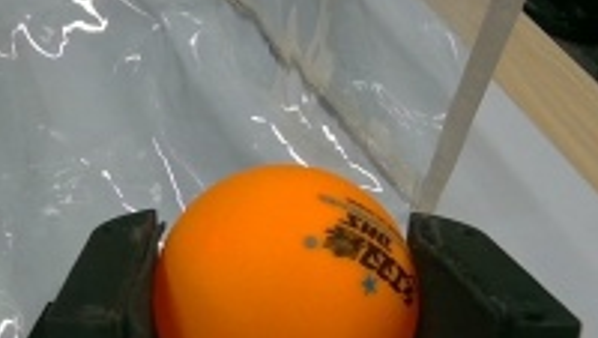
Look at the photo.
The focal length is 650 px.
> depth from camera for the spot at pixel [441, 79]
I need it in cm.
Roughly 42.6 centimeters from the viewpoint.
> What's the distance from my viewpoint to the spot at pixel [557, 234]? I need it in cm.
The depth is 36.1 centimeters.
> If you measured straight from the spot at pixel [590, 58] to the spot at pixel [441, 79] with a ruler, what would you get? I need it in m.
1.282 meters
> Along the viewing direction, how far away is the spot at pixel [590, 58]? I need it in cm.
Somewhere near 156.3 centimeters.
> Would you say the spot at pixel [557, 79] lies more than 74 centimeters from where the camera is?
no
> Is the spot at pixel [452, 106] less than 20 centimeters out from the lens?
no
